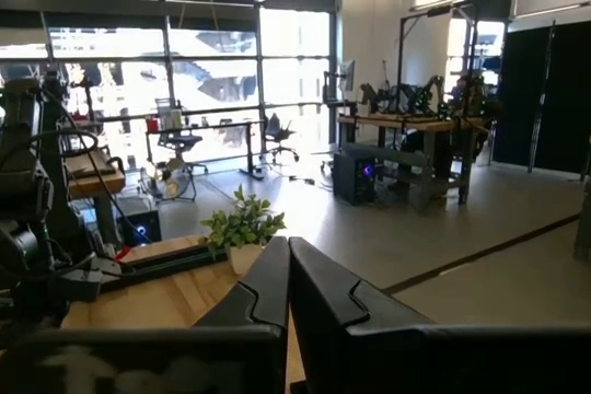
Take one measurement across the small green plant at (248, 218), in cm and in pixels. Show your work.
Actual size ~ 14.0 cm
Edges: (218, 247), (267, 201)
Size in the image = sqrt((267 - 218)**2 + (247 - 201)**2) = 67 px
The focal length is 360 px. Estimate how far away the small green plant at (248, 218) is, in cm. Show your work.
Distance = focal length * actual size / size in the image = 360 * 14.0 / 67 = 75.2 cm
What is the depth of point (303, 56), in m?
5.17
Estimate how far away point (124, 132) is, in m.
4.22
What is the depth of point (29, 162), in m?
0.47
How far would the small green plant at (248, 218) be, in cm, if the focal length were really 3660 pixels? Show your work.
Distance = focal length * actual size / size in the image = 3660 * 14.0 / 67 = 764.8 cm
